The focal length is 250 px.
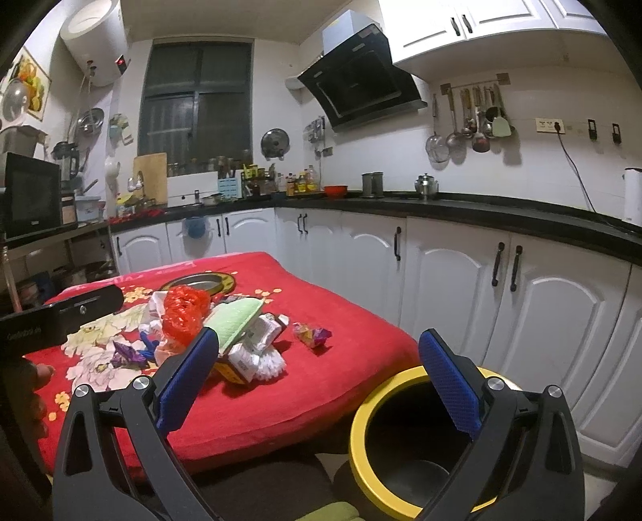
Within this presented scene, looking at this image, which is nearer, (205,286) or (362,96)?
(205,286)

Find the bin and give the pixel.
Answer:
(373, 421)

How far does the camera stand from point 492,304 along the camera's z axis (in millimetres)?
586

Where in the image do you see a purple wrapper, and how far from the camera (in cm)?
(124, 355), 25.1 cm

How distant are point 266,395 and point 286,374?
43 mm

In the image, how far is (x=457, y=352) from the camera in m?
0.717

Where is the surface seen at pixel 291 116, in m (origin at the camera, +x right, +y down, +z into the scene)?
(-0.292, -1.523, 2.236)

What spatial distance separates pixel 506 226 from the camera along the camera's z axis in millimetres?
506

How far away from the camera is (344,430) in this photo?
272 mm

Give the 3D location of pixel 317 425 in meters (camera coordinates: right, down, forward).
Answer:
(-0.002, 0.188, 0.239)

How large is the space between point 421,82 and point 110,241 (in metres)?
2.160

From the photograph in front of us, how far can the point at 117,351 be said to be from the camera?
0.250 metres

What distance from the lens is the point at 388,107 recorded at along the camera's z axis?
1.266 metres

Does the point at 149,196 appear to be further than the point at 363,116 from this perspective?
Yes

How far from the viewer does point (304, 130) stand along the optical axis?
2.267 meters

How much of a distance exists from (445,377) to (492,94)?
1.362 meters

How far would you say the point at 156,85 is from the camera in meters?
1.546

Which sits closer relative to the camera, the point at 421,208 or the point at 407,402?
the point at 407,402

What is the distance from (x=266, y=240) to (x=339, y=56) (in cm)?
142.9
